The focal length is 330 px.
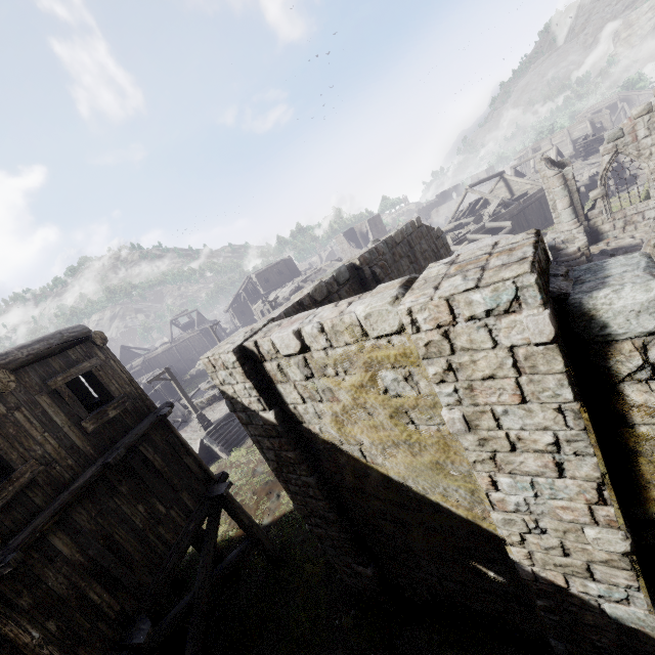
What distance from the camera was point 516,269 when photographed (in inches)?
112

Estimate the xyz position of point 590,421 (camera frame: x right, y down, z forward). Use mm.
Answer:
(2481, 885, 3096)

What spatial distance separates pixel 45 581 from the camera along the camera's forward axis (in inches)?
223

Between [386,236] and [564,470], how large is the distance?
9.71 metres

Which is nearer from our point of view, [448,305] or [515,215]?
[448,305]

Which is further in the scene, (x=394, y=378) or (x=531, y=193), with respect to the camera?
(x=531, y=193)

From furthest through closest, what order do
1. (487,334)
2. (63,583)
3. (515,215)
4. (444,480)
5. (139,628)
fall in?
(515,215)
(139,628)
(63,583)
(444,480)
(487,334)

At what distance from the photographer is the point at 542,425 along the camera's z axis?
329 centimetres

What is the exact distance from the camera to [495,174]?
34375mm

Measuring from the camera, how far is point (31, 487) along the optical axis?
6090 millimetres

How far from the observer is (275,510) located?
559 inches

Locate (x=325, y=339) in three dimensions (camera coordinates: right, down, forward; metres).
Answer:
(-0.02, 0.17, 4.80)

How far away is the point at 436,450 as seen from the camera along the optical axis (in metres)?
4.64

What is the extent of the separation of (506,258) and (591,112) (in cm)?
9522

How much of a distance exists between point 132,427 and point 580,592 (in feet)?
30.2

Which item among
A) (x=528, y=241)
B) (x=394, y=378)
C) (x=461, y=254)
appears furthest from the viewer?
(x=394, y=378)

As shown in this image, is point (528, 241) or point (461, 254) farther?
point (461, 254)

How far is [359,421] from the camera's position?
5234 millimetres

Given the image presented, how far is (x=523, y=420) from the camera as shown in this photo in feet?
11.1

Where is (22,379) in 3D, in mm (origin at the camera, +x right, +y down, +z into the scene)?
(-6209, 1050, 6656)

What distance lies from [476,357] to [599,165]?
1706 inches

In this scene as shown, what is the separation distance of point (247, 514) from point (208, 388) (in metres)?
18.1

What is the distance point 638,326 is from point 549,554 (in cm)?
314
